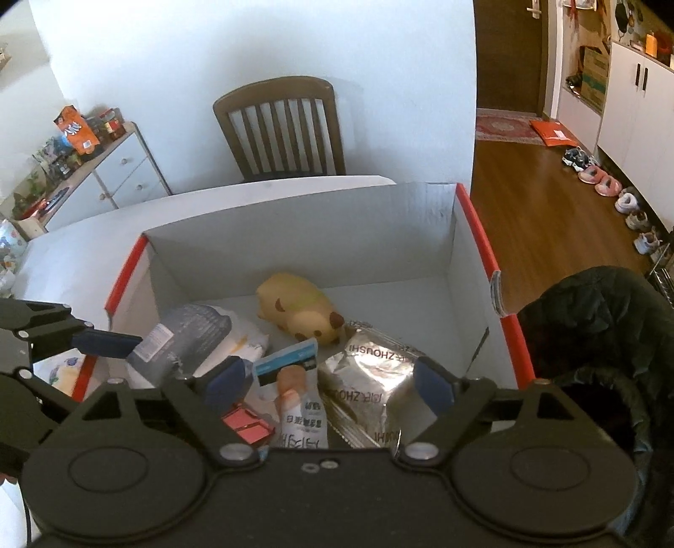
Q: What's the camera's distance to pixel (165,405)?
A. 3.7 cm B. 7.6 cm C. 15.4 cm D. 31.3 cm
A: B
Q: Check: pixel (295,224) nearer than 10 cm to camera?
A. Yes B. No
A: B
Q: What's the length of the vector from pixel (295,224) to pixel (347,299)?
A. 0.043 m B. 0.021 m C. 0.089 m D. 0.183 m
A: C
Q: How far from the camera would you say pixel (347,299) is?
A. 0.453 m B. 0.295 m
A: B
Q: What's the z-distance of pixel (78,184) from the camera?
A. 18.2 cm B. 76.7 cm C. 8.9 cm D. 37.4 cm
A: B
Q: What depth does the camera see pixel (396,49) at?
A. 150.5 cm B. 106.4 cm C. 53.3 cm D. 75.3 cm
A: D
